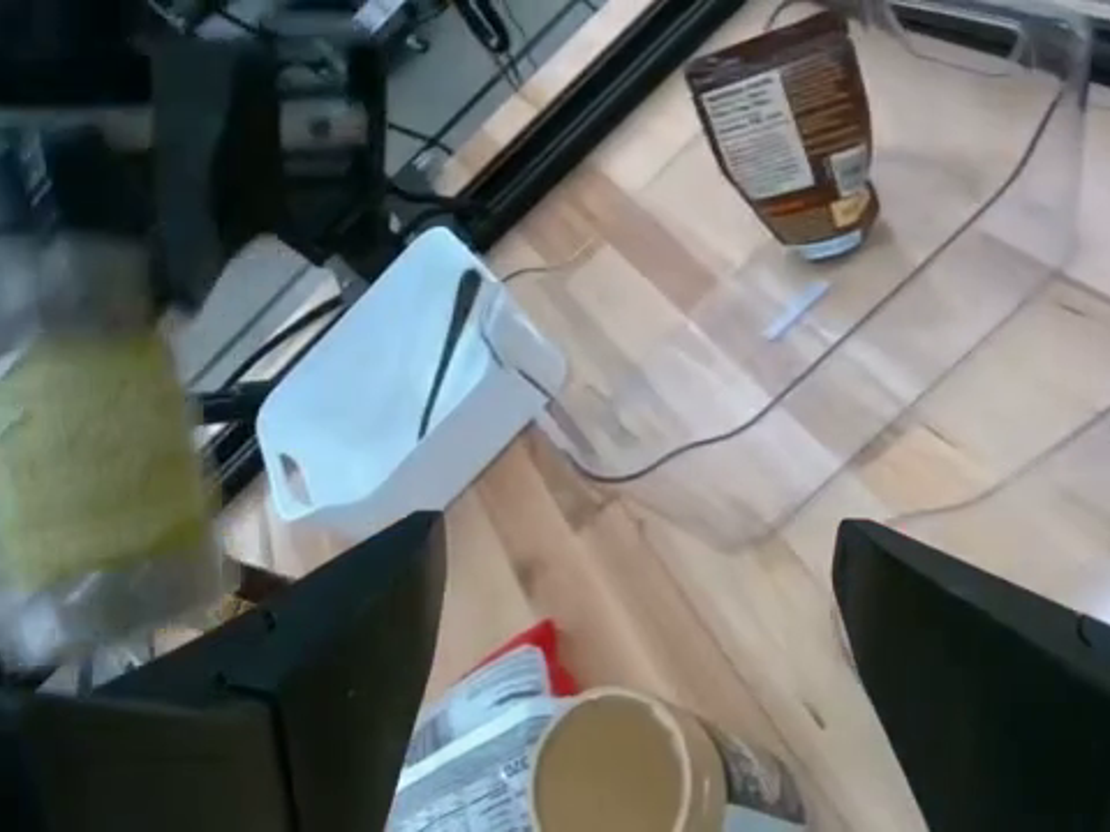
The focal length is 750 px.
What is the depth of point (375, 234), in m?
0.616
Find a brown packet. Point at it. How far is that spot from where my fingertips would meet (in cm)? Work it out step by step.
Where the fingertips would meet: at (646, 547), depth ≈ 10.9 cm
Brown packet: at (775, 84), depth ≈ 35.1 cm
Ahead = object depth - fingertip depth = 35.1 - 10.9 = 24.2 cm
Right of the fingertips ≈ 8.5 cm
Down from the fingertips ≈ -17.6 cm
Total distance = √(ahead² + right² + down²) = √(24.2² + 8.5² + (-17.6)²) = 31.1 cm
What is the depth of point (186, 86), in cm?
18.7
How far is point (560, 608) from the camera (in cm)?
40.9
